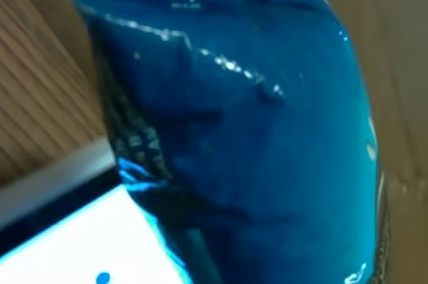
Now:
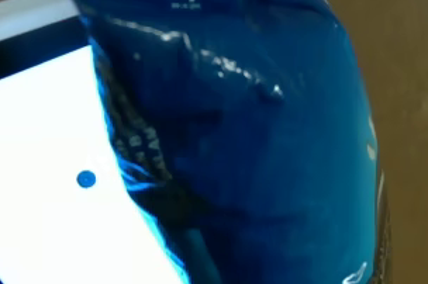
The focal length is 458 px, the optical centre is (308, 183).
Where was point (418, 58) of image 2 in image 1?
[385, 147]
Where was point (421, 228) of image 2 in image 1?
out of view
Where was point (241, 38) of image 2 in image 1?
on the gripper
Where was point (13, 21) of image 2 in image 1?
[58, 181]
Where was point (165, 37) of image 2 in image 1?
on the gripper
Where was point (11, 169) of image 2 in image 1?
out of view
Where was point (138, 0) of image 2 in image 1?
on the gripper
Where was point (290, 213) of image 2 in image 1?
on the gripper
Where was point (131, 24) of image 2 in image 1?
on the gripper
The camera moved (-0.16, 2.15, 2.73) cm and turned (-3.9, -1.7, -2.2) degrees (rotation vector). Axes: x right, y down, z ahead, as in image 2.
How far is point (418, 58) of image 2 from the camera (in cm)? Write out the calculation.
Same point in image 1: (385, 147)
Lens distortion: small
Corrected for the turn = (385, 147) rotated by (3.9, 1.7, 2.2) degrees = (402, 118)
Shift in y = 118 - 58 = 60 px
Pixels from centre = 118 - 183 = -65 px
Depth = (focal length · move down - pixels from centre · move ahead) / shift = (458 · 2.15 - (-65) · 2.73) / 60 = (984.7 - (-177.45)) / 60 = 1162.15 / 60 = 19.4 cm
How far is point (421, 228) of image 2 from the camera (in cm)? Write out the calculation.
Same point in image 1: out of view, so can't triangulate
Depth ≈ 23.7 cm
